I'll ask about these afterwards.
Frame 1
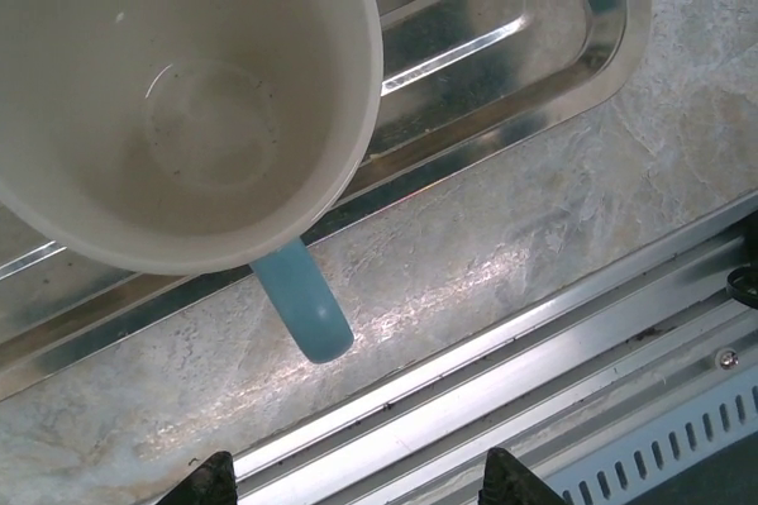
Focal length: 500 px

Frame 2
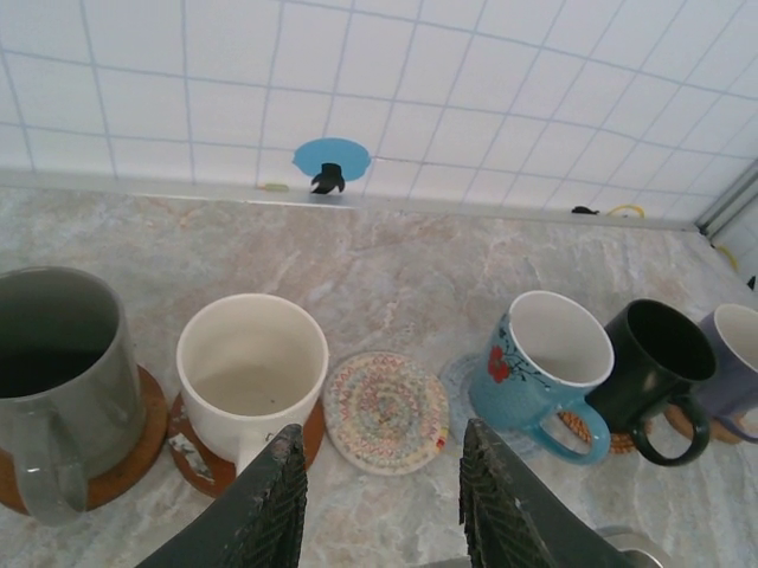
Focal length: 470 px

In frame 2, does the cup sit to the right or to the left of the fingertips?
right

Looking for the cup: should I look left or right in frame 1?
left

